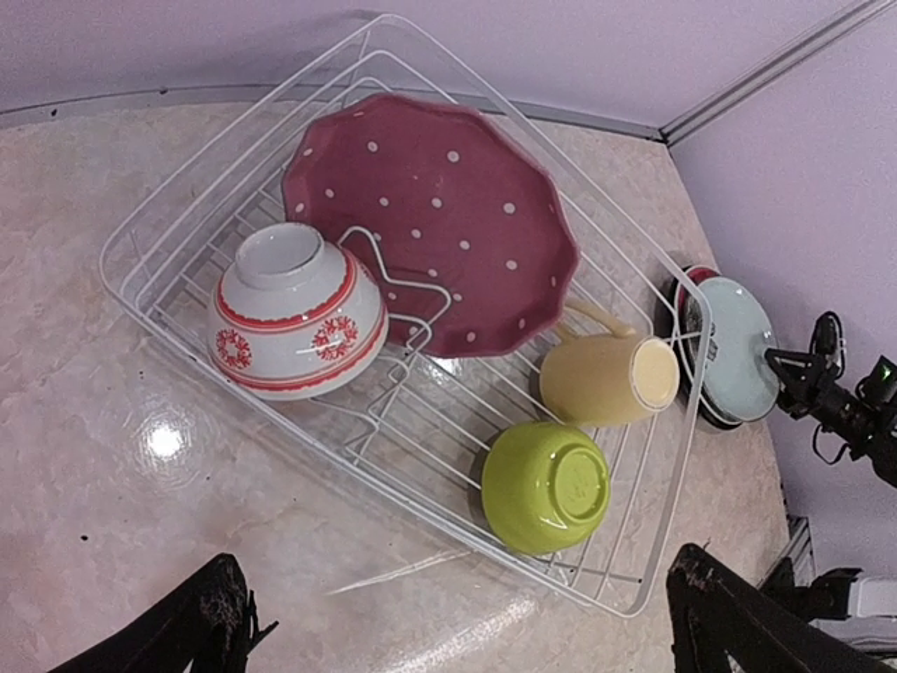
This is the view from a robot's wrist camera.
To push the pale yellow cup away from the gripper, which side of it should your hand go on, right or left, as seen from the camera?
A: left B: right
A
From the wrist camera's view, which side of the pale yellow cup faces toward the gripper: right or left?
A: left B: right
A
